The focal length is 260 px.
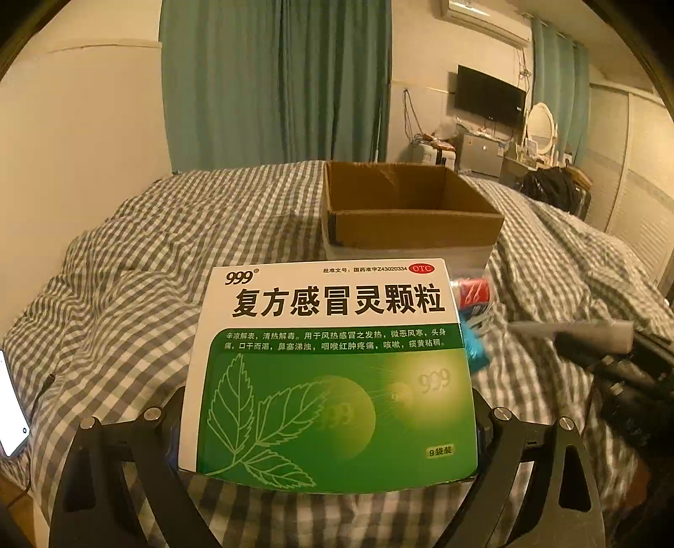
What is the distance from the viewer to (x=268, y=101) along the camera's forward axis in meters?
1.552

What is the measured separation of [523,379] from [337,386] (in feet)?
0.798

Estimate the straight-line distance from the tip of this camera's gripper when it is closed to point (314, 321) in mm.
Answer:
58

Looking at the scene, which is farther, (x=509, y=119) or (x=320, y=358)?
(x=509, y=119)

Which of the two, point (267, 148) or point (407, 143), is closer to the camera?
point (267, 148)

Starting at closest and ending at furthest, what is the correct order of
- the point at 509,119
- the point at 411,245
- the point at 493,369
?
the point at 493,369 < the point at 411,245 < the point at 509,119

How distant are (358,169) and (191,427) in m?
0.406

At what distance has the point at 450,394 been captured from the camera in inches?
2.49

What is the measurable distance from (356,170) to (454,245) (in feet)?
0.670

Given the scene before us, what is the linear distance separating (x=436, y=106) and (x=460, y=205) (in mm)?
2077

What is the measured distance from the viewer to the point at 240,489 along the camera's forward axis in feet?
0.437

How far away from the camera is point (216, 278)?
0.090 metres

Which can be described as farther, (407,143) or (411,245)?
(407,143)

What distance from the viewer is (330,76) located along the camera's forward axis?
5.543 feet

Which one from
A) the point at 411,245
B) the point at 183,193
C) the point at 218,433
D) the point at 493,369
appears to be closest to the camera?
the point at 218,433

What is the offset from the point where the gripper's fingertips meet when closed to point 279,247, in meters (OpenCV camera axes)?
(-0.068, -0.092, 0.230)

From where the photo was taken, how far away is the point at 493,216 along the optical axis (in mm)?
251

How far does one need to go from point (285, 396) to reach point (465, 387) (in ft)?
0.170

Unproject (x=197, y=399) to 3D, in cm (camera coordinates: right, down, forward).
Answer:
(-4.0, 3.4, 6.7)

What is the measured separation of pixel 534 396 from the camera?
0.581 ft

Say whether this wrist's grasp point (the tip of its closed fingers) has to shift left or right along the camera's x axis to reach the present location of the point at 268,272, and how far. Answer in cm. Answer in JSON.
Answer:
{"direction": "left", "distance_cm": 2.0}

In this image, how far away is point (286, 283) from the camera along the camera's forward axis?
86mm

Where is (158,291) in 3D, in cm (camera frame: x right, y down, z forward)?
(-20.2, 0.4, 26.5)

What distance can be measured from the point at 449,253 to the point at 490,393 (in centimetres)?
16.4

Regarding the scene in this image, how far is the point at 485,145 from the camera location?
1.505m

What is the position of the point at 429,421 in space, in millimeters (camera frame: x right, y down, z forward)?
(28, 36, 60)

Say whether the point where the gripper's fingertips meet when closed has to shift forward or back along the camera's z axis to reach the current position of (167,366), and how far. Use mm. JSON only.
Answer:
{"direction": "forward", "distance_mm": 33}
